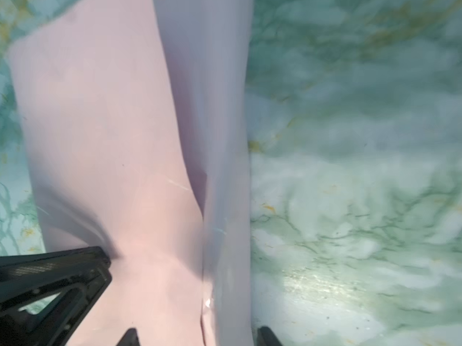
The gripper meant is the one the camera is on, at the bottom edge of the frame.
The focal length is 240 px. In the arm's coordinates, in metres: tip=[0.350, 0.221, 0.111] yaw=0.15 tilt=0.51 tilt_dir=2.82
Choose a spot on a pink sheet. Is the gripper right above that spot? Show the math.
Pink sheet: at (115, 190)
Spot straight below the gripper: (213, 310)
Gap right in the image ≈ -0.051 m
Gap up in the image ≈ 0.048 m
Image right, in the arm's axes = (cos(yaw), sin(yaw)) = (cos(0.15), sin(0.15)) = (0.989, 0.149)
Image up, in the arm's axes = (-sin(yaw), cos(yaw)) = (-0.149, 0.989)
Move = gap right * image right + gap up * image up = -0.051 * (0.989, 0.149) + 0.048 * (-0.149, 0.989) = (-0.058, 0.040) m
Goal = tip + move = (0.350, 0.221) + (-0.058, 0.040) = (0.292, 0.261) m
Distance to move = sqrt((-0.058)^2 + 0.040^2) = 0.070 m
Lined up (within 0.02 m)? 0.070 >= 0.02, so no
